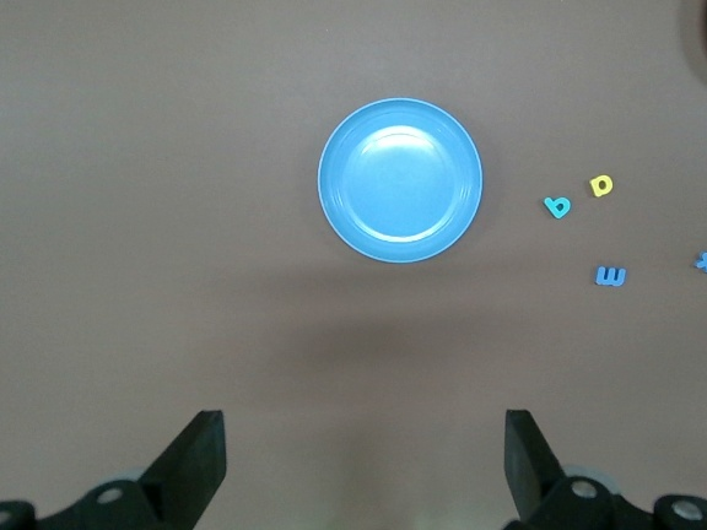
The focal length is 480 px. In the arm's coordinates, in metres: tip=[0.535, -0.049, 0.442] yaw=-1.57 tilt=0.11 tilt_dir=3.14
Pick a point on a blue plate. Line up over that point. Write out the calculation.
Blue plate: at (399, 179)
Where the gripper would land: (388, 220)
Gap right in the image: about 0.014 m
Gap up in the image: about 0.051 m
Image right, in the arm's axes = (cos(yaw), sin(yaw)) = (cos(-1.57), sin(-1.57)) = (0.001, -1.000)
Image up, in the arm's axes = (-sin(yaw), cos(yaw)) = (1.000, 0.001)
Move = gap right * image right + gap up * image up = 0.014 * (0.001, -1.000) + 0.051 * (1.000, 0.001) = (0.051, -0.014) m
Target = tip + move = (0.535, -0.049) + (0.051, -0.014) = (0.586, -0.063) m
Length of the move = sqrt(0.051^2 + (-0.014)^2) = 0.053 m
Lined up before the move (within 0.02 m)? 0.053 >= 0.02, so no
